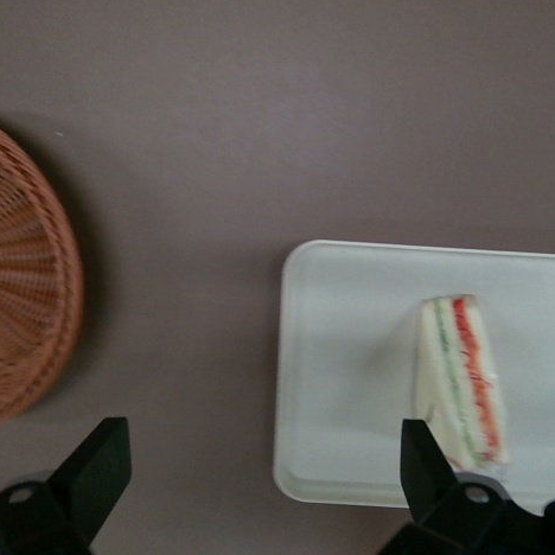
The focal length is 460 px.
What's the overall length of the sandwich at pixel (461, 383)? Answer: 5.8 inches
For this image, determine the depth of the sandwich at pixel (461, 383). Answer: 14.6 inches
